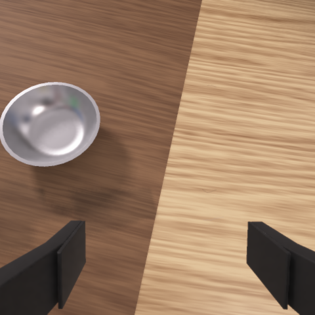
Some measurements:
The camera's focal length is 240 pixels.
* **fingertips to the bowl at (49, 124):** 16.9 centimeters
